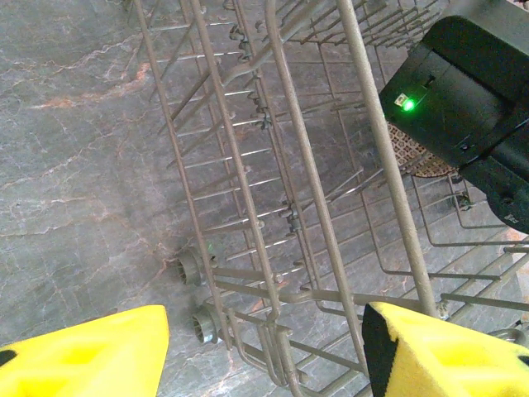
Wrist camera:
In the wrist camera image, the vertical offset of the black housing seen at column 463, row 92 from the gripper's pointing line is 2.0 inches up.
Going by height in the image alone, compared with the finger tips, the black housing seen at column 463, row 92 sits higher.
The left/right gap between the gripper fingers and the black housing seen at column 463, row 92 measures 3.6 inches to the right.
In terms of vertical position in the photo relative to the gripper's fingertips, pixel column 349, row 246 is further up.
